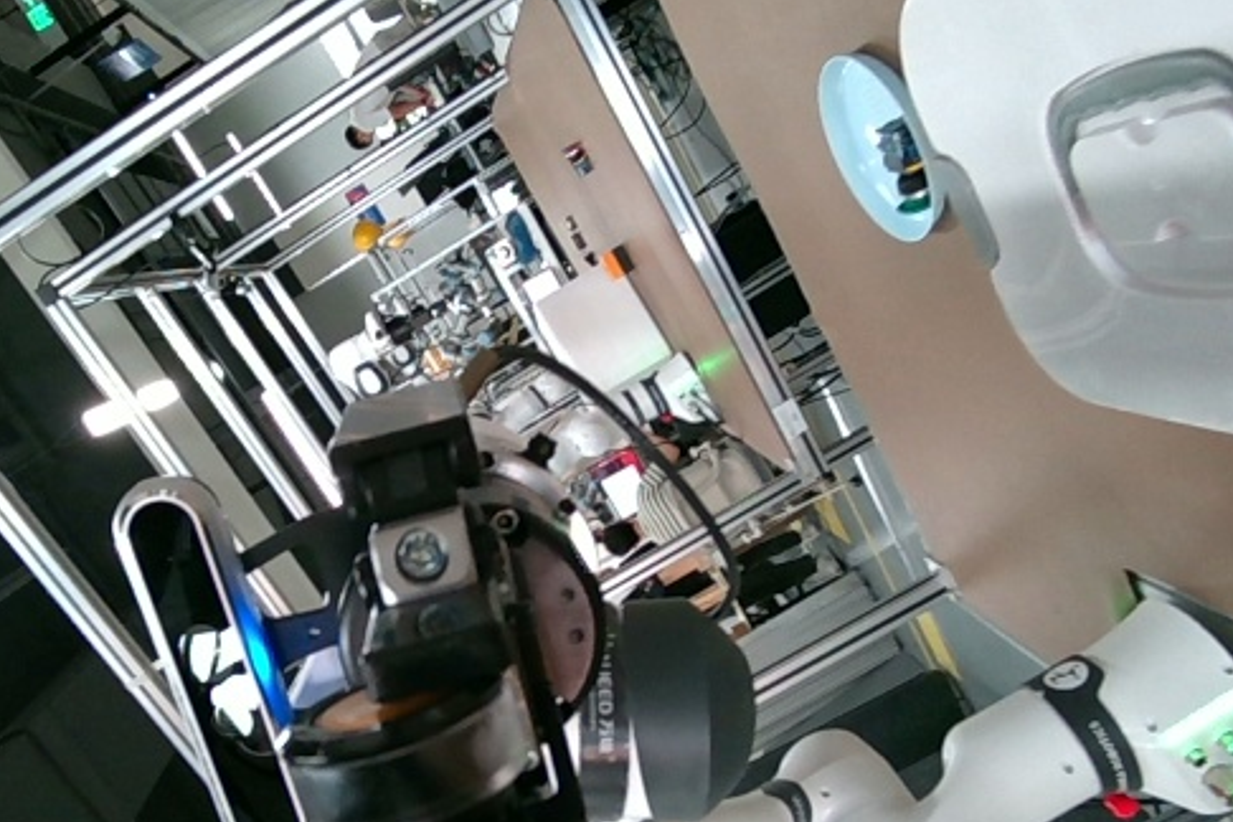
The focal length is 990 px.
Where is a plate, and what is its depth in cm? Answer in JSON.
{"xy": [863, 97], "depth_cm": 86.3}
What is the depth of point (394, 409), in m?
0.309
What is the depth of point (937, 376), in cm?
114.2
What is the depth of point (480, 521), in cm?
30.6
